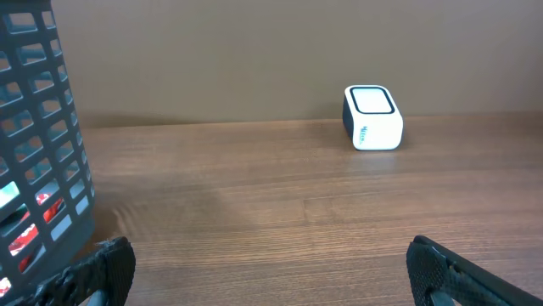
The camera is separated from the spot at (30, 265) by 243 mm.
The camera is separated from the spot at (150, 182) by 435 mm.
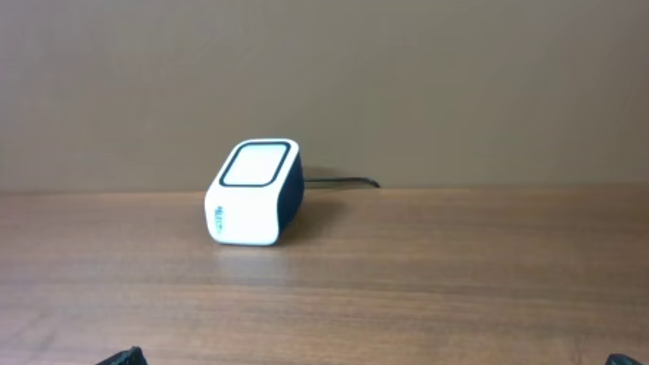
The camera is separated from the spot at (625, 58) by 497 mm.
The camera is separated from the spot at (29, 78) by 714 mm.
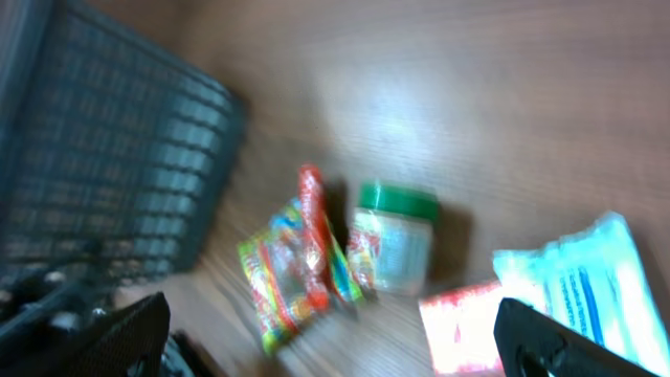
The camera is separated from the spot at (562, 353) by 68 mm.
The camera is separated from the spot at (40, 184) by 377 mm.
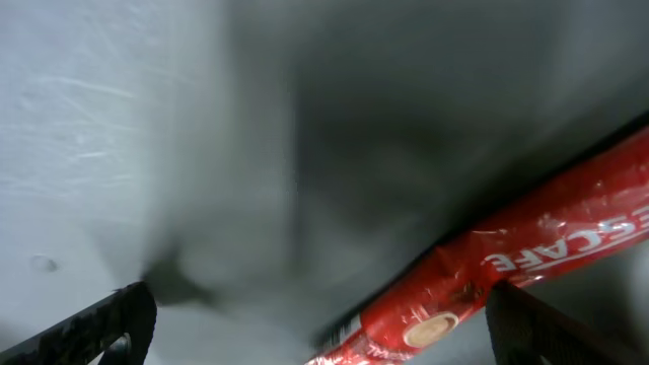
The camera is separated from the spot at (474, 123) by 77 mm.
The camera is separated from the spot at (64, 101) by 70 mm.
